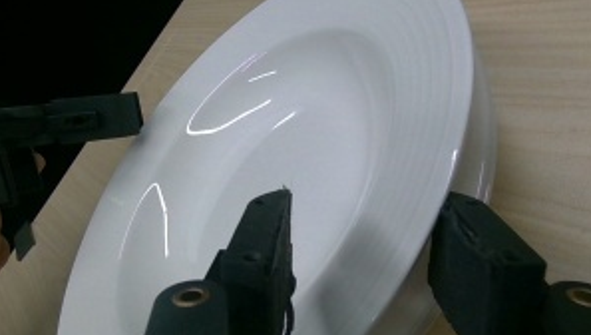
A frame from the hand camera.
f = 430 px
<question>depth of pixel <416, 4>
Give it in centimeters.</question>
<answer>15.2 centimeters</answer>
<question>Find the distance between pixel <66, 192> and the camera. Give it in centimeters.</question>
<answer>41.5 centimeters</answer>
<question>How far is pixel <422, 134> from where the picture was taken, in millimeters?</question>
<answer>109 millimeters</answer>
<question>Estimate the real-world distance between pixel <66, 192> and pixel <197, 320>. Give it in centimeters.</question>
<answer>40.2 centimeters</answer>
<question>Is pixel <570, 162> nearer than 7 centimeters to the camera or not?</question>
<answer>no</answer>
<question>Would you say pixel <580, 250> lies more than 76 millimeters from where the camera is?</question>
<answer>yes</answer>
